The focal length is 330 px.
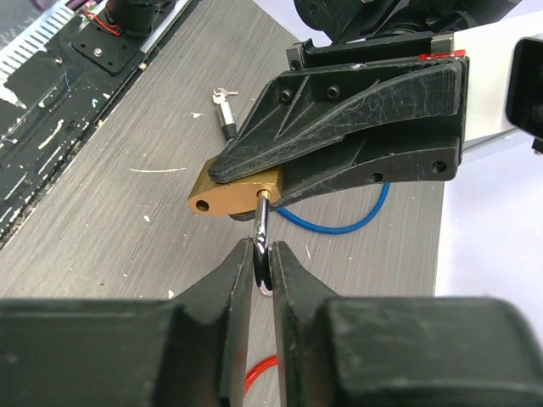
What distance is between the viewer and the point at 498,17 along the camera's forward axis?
196mm

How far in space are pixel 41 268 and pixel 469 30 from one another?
17.47 inches

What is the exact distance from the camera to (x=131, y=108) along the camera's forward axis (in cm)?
48.3

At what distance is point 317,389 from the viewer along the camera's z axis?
0.158 ft

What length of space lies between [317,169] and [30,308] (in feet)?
0.509

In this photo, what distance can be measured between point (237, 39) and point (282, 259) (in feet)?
2.013

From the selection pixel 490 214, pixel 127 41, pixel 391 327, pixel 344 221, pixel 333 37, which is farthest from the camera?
pixel 490 214

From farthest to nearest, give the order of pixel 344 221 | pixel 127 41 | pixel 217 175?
1. pixel 344 221
2. pixel 127 41
3. pixel 217 175

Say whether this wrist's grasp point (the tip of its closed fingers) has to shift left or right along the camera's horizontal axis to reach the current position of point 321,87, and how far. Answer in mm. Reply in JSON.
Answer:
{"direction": "right", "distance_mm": 32}

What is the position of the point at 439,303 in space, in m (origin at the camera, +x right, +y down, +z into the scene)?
(0.018, 0.010, 0.035)

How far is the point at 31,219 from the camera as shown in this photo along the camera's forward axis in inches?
15.17

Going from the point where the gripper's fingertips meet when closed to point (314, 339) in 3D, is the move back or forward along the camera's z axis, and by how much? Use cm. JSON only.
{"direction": "back", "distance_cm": 10.4}

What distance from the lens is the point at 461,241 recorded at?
29.36 inches

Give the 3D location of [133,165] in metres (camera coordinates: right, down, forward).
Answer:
(-0.186, -0.058, 0.462)

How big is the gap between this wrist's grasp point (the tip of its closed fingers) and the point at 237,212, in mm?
31

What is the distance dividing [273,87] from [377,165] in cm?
7.5

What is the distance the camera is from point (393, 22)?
22.3cm

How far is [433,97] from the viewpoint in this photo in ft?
0.493

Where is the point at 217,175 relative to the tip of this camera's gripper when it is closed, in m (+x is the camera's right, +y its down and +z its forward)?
(-0.022, -0.033, 0.012)

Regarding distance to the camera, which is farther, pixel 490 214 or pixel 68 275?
pixel 490 214

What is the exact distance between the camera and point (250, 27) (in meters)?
0.654

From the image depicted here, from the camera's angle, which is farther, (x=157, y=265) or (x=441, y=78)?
(x=157, y=265)

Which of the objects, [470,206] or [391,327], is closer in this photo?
[391,327]

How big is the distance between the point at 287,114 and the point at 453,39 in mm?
85

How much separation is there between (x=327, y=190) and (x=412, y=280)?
0.599 meters

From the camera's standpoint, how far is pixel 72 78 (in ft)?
1.478

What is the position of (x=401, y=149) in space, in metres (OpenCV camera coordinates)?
(0.070, -0.030, 0.172)
